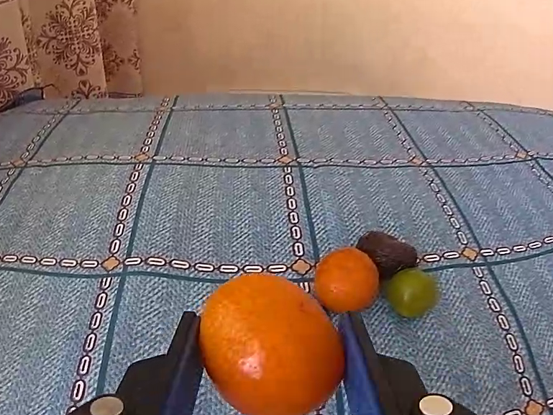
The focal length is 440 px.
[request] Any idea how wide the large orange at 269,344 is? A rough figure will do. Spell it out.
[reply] three centimetres
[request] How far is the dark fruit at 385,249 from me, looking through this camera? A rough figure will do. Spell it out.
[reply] twenty-seven centimetres
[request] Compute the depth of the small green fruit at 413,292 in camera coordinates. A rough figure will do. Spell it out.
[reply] twenty-five centimetres
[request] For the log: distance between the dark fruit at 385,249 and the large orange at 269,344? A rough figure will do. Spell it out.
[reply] nineteen centimetres
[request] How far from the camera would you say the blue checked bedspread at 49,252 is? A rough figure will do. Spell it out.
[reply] twenty-nine centimetres
